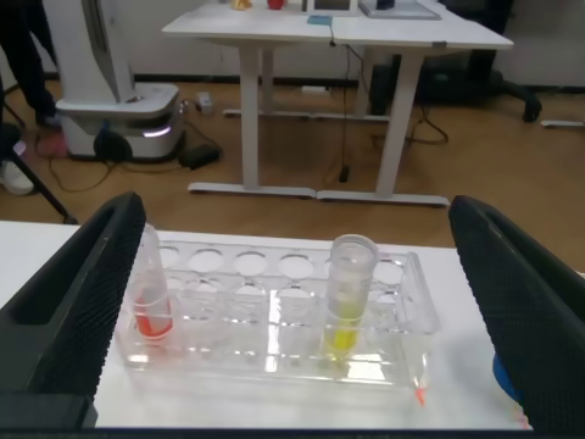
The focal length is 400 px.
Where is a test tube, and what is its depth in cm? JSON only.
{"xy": [352, 251], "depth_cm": 25.9}
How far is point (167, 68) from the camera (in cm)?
326.4
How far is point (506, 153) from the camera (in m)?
2.211
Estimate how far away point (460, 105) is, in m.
2.784
